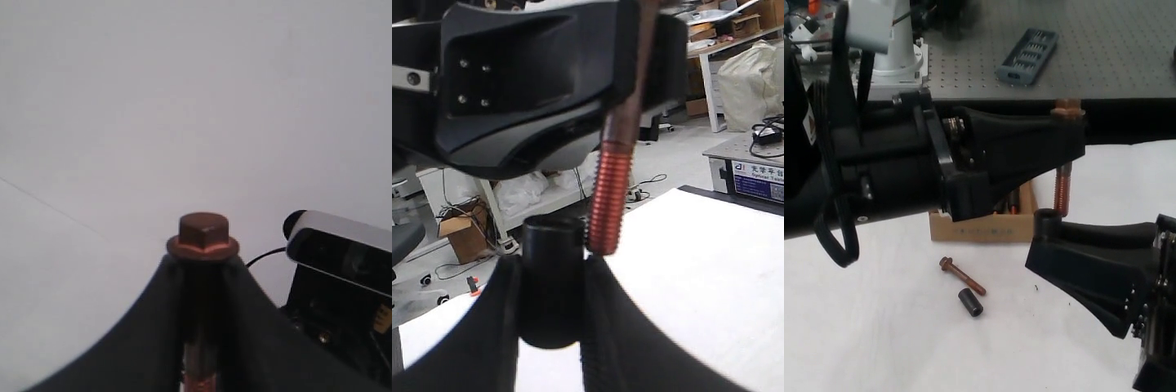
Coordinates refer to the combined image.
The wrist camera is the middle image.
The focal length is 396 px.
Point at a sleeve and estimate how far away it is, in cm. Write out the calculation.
Pixel: (552, 278)
Edge pixels: (549, 349), (554, 214)
Size in pixels = √((554 − 549)² + (349 − 214)²) = 135 px
Actual size ≈ 3.5 cm
Depth = focal length × actual size ÷ size in pixels = 396 × 3.5 ÷ 135 = 10.3 cm
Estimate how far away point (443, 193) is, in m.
2.888
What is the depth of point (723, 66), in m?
3.467
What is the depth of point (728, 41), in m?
3.633
